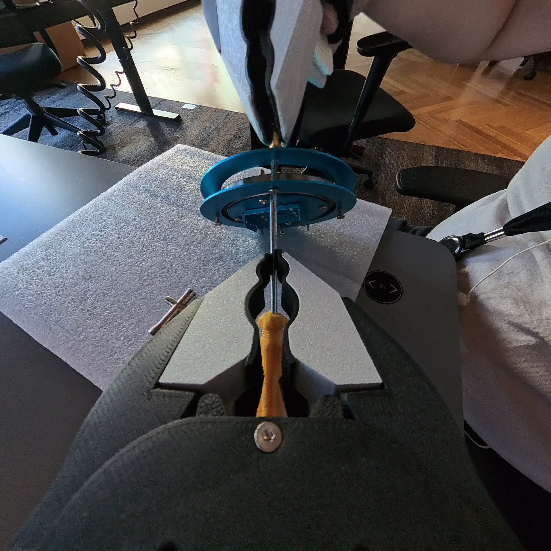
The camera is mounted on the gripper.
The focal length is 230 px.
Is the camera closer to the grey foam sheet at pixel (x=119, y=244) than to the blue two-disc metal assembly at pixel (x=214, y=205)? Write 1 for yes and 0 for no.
0
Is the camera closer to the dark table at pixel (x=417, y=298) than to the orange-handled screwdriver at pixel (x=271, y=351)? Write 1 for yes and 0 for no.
0
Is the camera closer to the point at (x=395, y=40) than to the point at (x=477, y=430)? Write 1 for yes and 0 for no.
0
